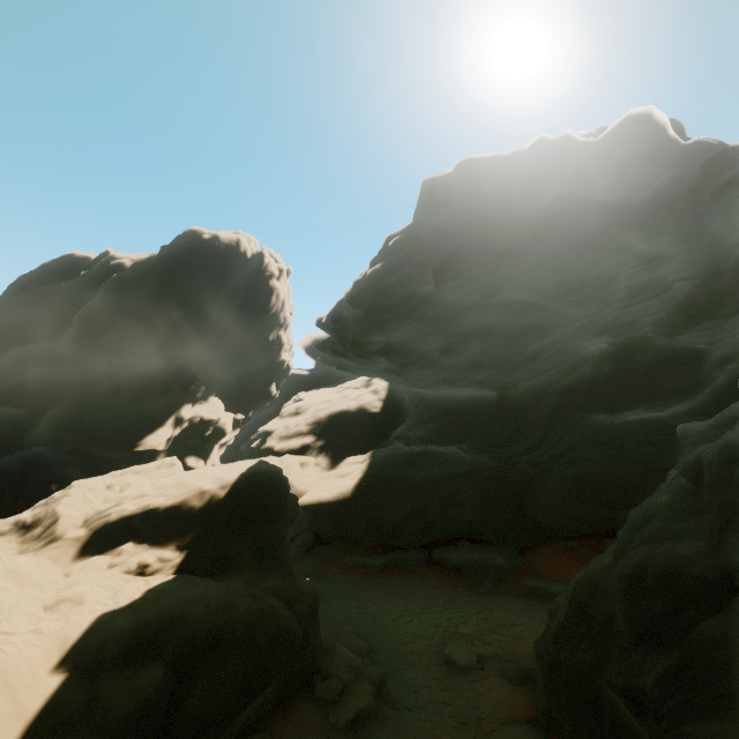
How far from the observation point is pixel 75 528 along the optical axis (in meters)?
11.8

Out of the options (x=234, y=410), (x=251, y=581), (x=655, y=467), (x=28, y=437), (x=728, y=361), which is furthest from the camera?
(x=234, y=410)

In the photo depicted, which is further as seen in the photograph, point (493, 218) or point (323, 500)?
point (323, 500)

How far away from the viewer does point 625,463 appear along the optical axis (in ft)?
67.6

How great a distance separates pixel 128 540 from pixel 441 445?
17020mm

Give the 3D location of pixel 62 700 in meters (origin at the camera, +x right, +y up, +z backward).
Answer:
(-5.47, -5.91, -6.60)

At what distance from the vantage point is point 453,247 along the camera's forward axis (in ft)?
39.4

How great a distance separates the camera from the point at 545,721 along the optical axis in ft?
31.6

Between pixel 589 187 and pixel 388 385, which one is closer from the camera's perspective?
pixel 589 187

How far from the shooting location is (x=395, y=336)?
14414 mm

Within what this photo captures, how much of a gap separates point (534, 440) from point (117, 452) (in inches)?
1228

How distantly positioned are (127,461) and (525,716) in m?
31.7

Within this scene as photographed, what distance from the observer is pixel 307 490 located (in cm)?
2928

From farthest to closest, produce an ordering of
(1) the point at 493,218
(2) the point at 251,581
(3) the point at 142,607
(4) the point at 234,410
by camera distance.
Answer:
1. (4) the point at 234,410
2. (1) the point at 493,218
3. (2) the point at 251,581
4. (3) the point at 142,607

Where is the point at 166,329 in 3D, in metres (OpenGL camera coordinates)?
(-19.86, 3.90, -36.22)

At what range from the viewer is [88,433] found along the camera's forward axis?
95.6ft

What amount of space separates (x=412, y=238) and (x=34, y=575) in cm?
1518

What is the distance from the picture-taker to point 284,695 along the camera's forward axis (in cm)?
1018

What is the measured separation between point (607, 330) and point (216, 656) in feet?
68.5

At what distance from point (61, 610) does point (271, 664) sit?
5.19m

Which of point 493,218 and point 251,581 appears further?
point 493,218

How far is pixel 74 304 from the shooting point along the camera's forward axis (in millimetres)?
42156

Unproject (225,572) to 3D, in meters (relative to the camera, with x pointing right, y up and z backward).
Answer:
(-4.34, -6.12, -11.16)
